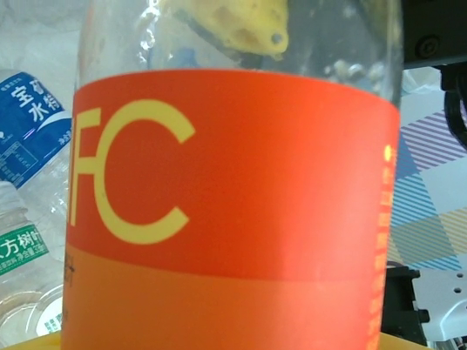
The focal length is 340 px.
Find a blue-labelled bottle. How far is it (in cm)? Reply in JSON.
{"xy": [14, 122], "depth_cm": 18.5}
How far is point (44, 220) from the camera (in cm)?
24.3
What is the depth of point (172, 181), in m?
0.045
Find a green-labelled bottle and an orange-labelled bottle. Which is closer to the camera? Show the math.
Green-labelled bottle: pixel (7, 253), depth ≈ 17.4 cm
Orange-labelled bottle: pixel (232, 227), depth ≈ 4.4 cm
Depths: 4.4 < 17.4
Closer: orange-labelled bottle
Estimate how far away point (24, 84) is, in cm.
19.4
